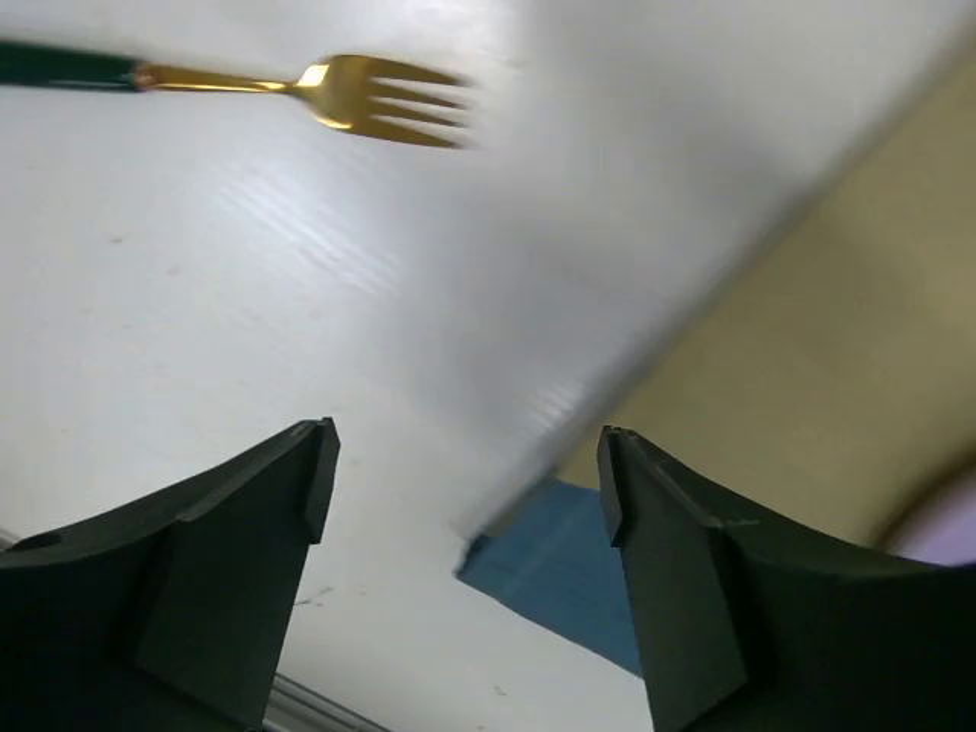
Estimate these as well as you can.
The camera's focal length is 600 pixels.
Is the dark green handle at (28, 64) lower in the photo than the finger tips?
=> No.
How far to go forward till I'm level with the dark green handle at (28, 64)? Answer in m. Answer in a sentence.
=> Looking down the gripper's axis, the fingertips are behind the dark green handle at (28, 64) by 0.121 m.
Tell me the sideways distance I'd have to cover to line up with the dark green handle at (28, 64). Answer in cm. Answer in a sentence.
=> The off-center distance of the dark green handle at (28, 64) from the gripper centerline is 14.8 cm left.
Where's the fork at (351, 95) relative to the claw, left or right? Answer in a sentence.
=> To center on the fork at (351, 95), the arm must translate left.
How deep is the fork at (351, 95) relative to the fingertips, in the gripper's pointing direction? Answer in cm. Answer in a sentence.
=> The along-axis distance from the fingertips to the fork at (351, 95) works out to 11.1 cm.
